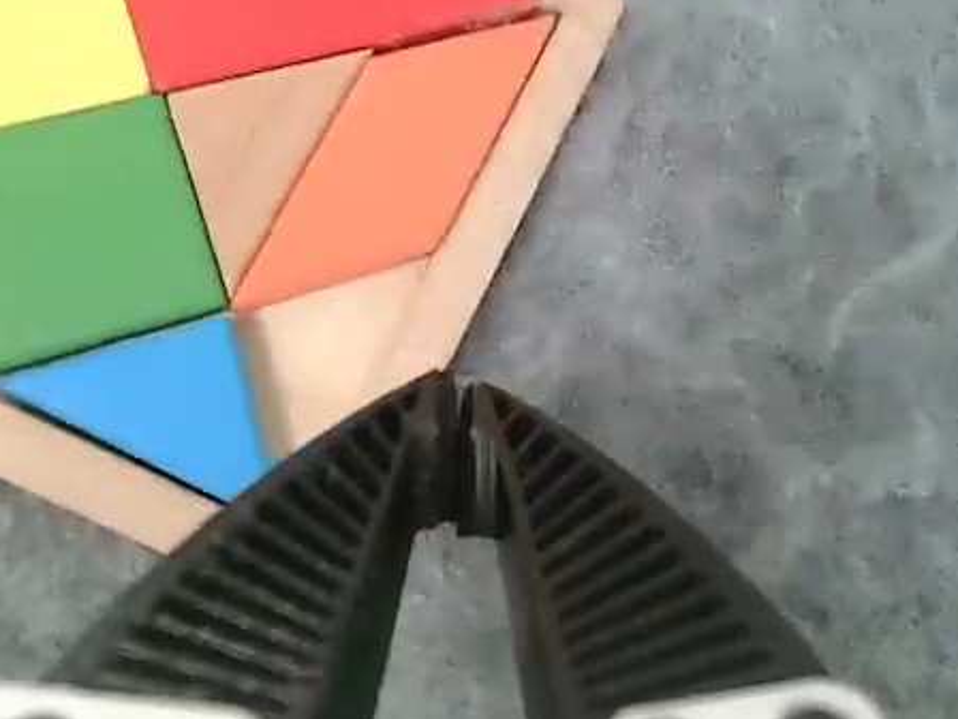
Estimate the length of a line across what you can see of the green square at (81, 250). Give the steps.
Real size ≈ 3.6 cm
Endpoints: (46, 121), (107, 342)
Size in pixels = √((107 − 46)² + (342 − 121)²) = 229 px
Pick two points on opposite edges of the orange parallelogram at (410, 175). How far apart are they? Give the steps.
Real size ≈ 2.5 cm
Endpoints: (327, 126), (460, 204)
Size in pixels = √((460 − 327)² + (204 − 126)²) = 154 px
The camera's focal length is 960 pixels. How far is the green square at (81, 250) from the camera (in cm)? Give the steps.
Depth = focal length × real size ÷ size in pixels = 960 × 3.6 ÷ 229 = 15.1 cm
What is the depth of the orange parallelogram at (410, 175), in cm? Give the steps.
Depth = focal length × real size ÷ size in pixels = 960 × 2.5 ÷ 154 = 15.6 cm
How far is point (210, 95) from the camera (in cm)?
15.6
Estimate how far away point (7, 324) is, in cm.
14.5
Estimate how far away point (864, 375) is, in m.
0.187
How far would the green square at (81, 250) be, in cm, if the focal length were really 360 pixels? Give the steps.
Depth = focal length × real size ÷ size in pixels = 360 × 3.6 ÷ 229 = 5.7 cm
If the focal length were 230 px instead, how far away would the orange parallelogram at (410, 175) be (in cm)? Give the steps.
Depth = focal length × real size ÷ size in pixels = 230 × 2.5 ÷ 154 = 3.7 cm
